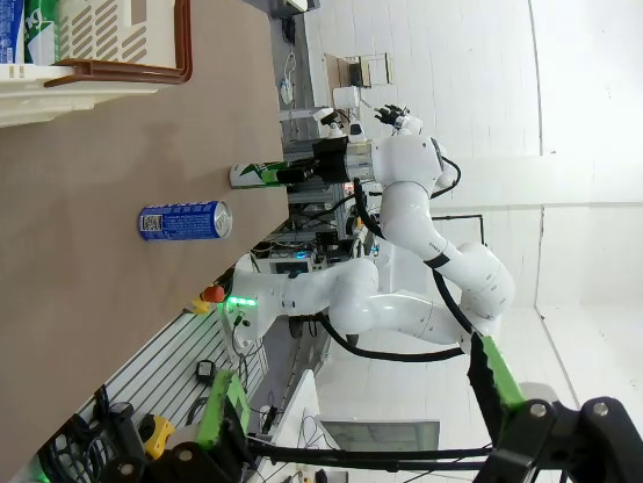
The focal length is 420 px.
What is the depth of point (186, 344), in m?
0.912
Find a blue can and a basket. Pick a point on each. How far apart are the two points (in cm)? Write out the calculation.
Blue can: pixel (182, 222), depth ≈ 54.9 cm
Basket: pixel (79, 69), depth ≈ 21.8 cm
Gap in the image plane ≈ 9.2 cm
Depth gap = 54.9 − 21.8 = 33.1 cm
Distance = √(gap in the image plane² + depth gap²) = √(9.2² + 33.1²) = 34.4 cm
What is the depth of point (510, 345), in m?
3.904
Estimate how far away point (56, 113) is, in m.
0.367
